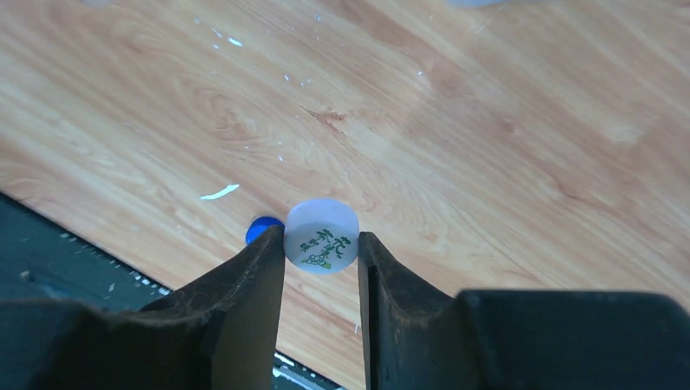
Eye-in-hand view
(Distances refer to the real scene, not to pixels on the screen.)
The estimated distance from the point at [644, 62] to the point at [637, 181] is 7 cm.
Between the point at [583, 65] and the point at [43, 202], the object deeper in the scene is the point at [43, 202].
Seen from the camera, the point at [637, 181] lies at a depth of 23 cm.
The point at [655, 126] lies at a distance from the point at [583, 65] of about 6 cm.
